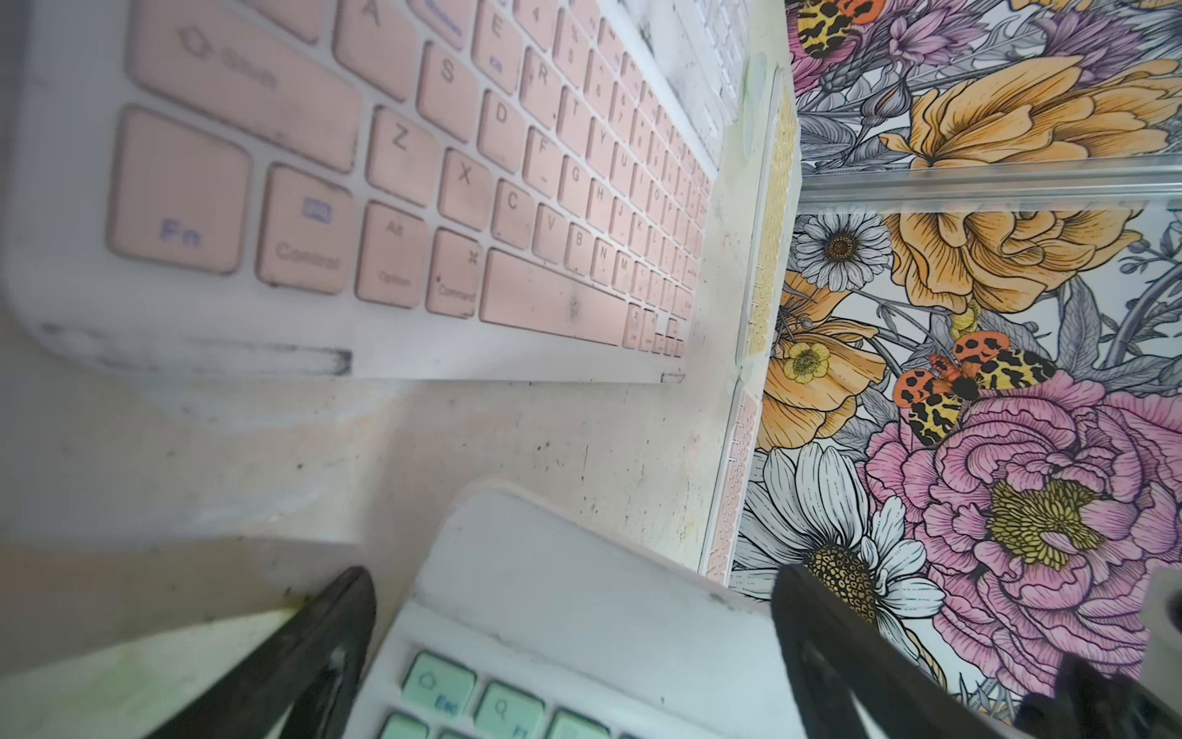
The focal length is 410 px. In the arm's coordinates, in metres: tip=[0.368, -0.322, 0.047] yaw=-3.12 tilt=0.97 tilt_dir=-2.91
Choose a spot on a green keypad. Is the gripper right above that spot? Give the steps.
Green keypad: at (437, 686)
Where the gripper would land: (463, 522)
Offset right in the image ≈ -0.025 m
Offset up in the image ≈ -0.015 m
Image right, in the arm's axes = (cos(yaw), sin(yaw)) = (cos(-3.12), sin(-3.12)) = (-1.000, -0.022)
Image up, in the arm's axes = (-sin(yaw), cos(yaw)) = (0.022, -1.000)
Move = offset right × image right + offset up × image up = -0.025 × (-1.000, -0.022) + (-0.015) × (0.022, -1.000) = (0.025, 0.016) m
New position = tip + move = (0.368, -0.322) + (0.025, 0.016) = (0.393, -0.306) m
Distance to move = √(0.025² + 0.016²) = 0.030 m
Lined up (within 0.02 m)? 0.030 ≥ 0.02, so no
